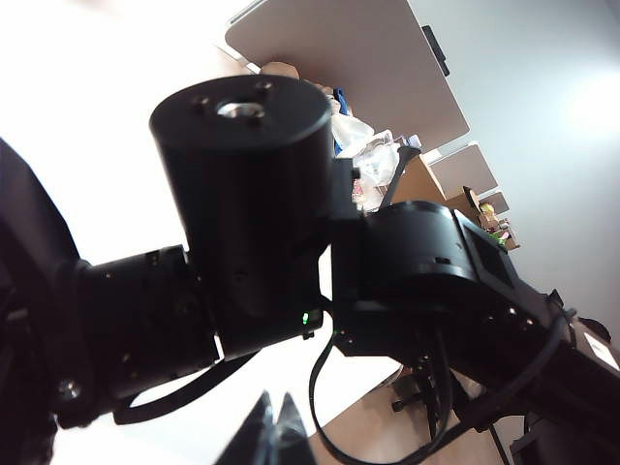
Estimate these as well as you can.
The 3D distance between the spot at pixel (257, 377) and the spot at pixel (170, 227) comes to 0.213 m.
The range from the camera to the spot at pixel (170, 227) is 0.527 m.
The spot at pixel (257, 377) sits 0.550 m from the camera.
